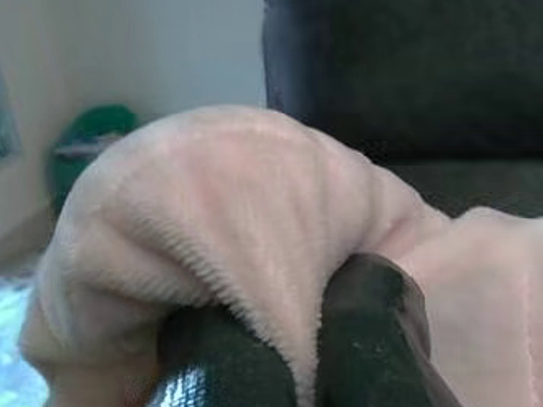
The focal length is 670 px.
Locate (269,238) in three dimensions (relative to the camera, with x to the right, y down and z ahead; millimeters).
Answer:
(0, 4, 73)

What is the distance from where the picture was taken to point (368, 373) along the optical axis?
0.062 meters

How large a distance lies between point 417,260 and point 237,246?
47 millimetres

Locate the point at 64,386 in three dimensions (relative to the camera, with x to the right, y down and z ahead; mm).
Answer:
(-32, 28, 98)

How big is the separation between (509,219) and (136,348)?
0.242 ft

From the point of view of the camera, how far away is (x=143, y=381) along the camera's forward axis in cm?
9.4

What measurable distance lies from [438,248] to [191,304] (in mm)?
53

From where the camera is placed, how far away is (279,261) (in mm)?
72

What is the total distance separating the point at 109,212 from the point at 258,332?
2.3cm

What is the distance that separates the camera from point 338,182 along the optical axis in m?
0.088

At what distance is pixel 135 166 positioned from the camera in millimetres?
78

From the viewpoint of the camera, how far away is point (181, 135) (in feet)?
0.262

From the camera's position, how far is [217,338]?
66mm

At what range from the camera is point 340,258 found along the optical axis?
0.086 meters

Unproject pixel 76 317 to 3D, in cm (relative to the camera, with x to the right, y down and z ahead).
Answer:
(-2.5, 1.5, 8.3)

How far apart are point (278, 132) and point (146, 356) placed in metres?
0.035

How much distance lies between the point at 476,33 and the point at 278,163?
0.587 meters

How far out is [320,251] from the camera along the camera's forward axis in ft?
0.259
